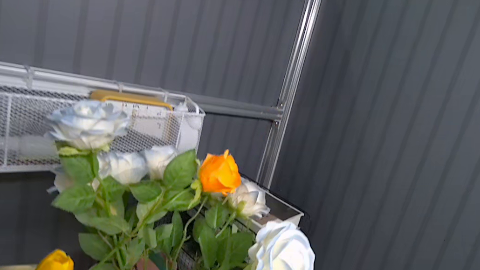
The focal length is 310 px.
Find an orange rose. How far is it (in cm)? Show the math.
Location: (221, 179)
Opposite edges: (200, 179), (237, 168)
Apparent size = √((237 − 200)² + (179 − 168)²) = 39 px
Actual size ≈ 5.5 cm
Distance from the camera = focal length × actual size / apparent size = 310 × 5.5 / 39 = 43.7 cm
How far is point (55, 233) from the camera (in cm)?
63.9
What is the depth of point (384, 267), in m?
0.814
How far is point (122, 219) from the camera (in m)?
0.428
